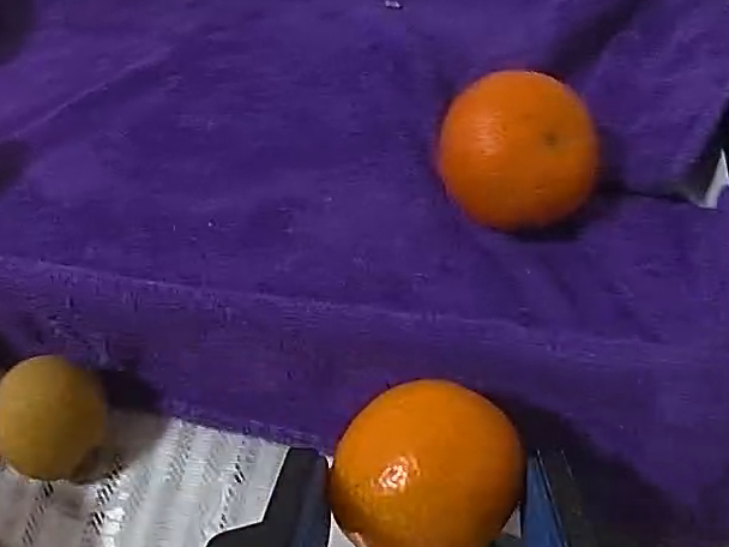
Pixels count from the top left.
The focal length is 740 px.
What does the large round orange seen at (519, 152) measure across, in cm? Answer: 4.1 cm
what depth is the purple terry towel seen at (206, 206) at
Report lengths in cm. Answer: 20.6 cm
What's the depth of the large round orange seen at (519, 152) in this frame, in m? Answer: 0.173 m
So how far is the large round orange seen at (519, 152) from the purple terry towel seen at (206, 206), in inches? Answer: 3.6 in
